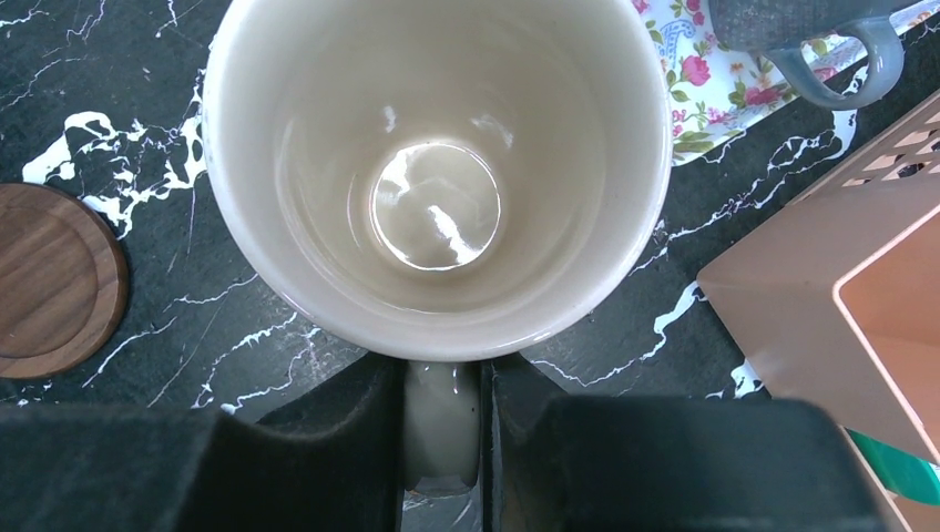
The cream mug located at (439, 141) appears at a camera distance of 0.144 m.
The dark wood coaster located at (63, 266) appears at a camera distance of 0.220 m.
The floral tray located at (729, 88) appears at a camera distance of 0.248 m.
